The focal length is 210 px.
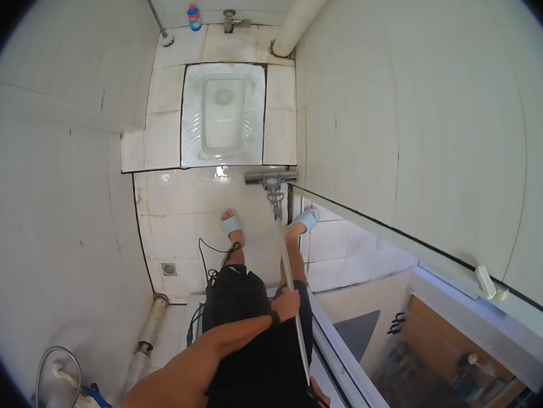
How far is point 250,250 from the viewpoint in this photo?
142.8cm

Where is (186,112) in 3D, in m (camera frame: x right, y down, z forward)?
(-0.420, -0.444, 0.891)

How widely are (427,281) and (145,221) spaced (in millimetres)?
2262

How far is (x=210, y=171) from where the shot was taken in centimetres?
113.3

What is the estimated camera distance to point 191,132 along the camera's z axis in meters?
0.930

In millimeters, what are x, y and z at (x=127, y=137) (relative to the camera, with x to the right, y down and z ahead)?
(-728, -337, 830)

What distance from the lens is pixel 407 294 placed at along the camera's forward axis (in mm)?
1588

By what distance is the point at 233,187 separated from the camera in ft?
3.838

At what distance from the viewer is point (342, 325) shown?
161.2cm

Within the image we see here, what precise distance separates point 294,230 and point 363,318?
1.290 meters

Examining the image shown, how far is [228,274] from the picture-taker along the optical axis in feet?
2.234

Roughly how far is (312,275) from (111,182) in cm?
135.5

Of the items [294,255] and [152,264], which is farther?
[152,264]

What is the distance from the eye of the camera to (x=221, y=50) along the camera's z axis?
85.7cm

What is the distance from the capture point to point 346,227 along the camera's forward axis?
1.396 meters

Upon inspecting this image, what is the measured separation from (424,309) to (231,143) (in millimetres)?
2099

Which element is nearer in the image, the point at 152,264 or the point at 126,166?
the point at 126,166

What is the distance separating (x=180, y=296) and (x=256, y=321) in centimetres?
102.0

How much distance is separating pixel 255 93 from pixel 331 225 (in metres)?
0.958

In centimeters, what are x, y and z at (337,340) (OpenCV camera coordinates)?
(32.9, 69.0, 85.6)
